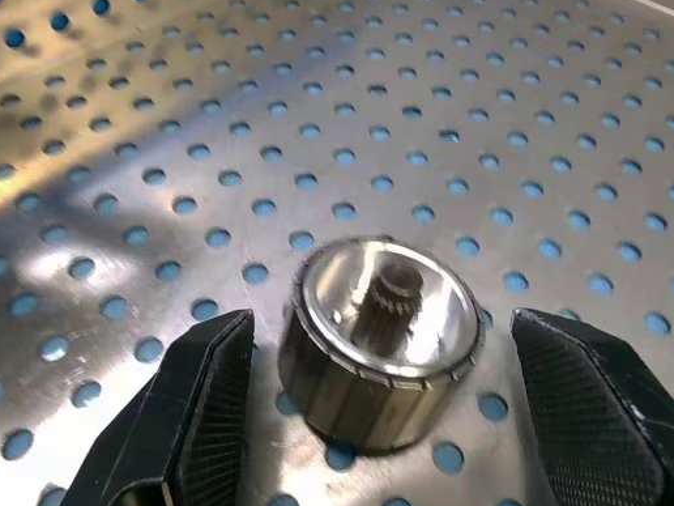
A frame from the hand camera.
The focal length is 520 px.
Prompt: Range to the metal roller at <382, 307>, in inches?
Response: 3.3

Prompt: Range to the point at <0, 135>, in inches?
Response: 5.7

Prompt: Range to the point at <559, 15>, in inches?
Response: 8.2

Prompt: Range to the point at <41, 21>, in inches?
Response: 6.3

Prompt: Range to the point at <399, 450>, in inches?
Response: 3.9

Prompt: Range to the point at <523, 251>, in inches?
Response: 5.3

